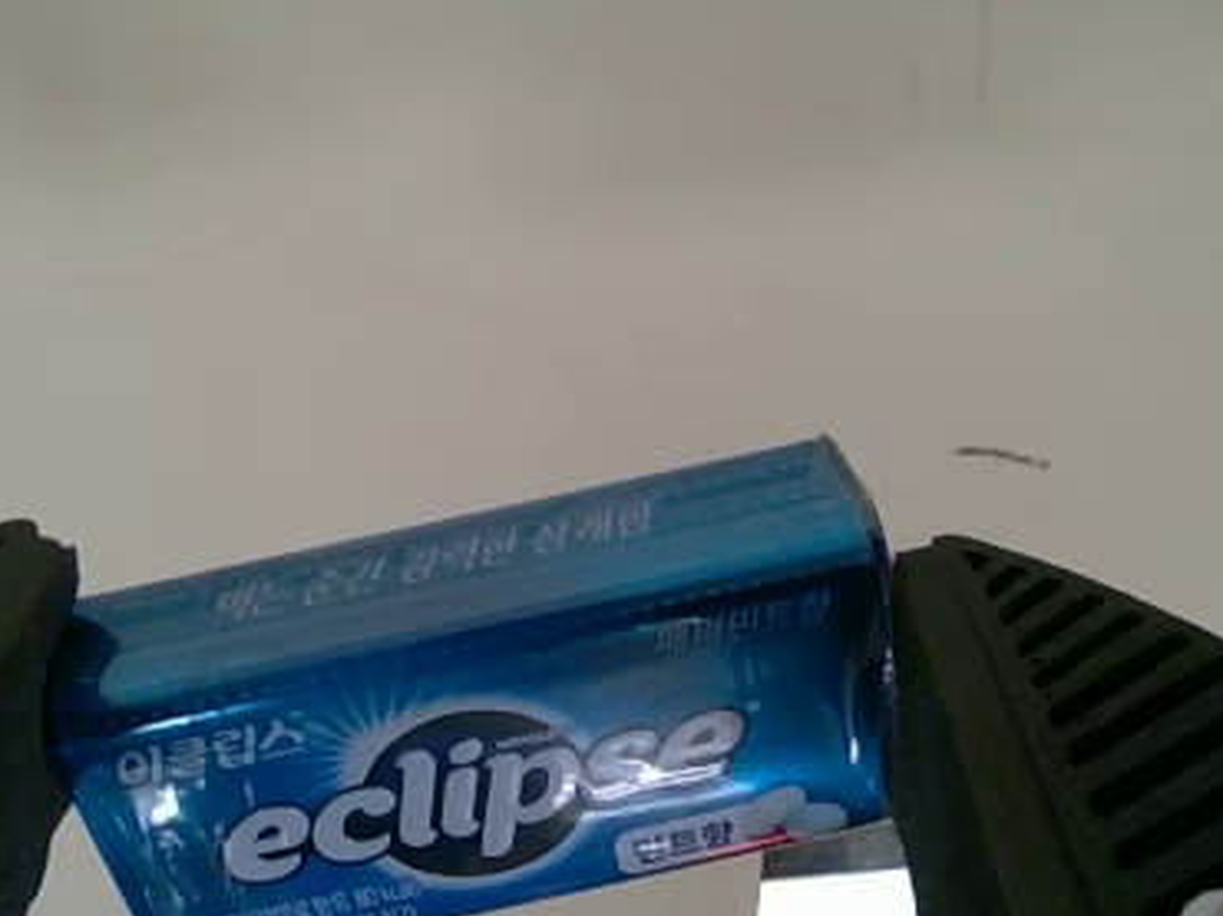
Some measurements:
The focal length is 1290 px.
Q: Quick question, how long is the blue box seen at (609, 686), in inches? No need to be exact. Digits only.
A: 3
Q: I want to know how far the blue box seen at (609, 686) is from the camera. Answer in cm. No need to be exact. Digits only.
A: 11
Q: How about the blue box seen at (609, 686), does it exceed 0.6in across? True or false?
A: true
